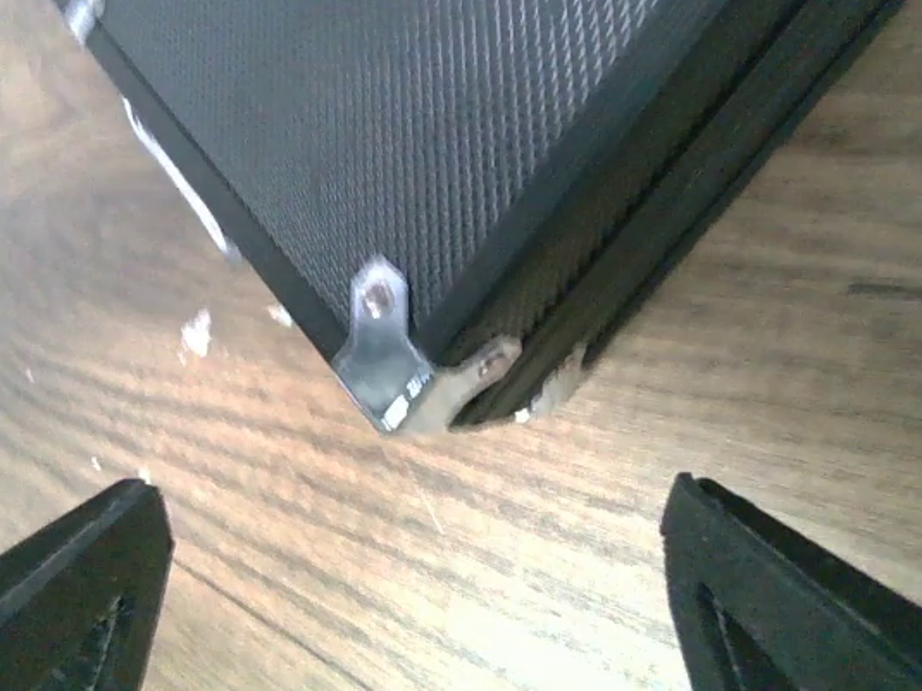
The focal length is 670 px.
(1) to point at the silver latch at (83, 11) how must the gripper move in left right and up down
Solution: 9.1 cm to the left, 6.0 cm up
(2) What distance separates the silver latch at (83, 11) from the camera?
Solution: 18.3 cm
